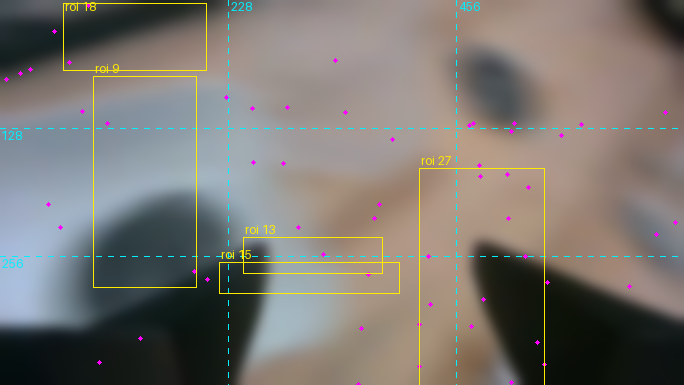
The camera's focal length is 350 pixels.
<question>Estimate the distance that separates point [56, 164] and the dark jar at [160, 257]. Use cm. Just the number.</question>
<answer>8.8</answer>
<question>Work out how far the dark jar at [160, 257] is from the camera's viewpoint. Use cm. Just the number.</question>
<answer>21.5</answer>
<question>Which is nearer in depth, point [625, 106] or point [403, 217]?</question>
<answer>point [403, 217]</answer>
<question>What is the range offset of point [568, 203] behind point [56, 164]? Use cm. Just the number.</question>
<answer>12.9</answer>
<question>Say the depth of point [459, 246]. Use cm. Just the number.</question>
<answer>28.7</answer>
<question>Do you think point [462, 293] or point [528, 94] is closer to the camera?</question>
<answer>point [462, 293]</answer>
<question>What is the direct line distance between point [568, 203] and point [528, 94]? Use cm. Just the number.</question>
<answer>12.8</answer>
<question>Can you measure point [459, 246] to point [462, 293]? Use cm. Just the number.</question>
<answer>3.8</answer>
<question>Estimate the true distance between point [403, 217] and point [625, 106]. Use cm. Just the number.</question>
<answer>36.9</answer>
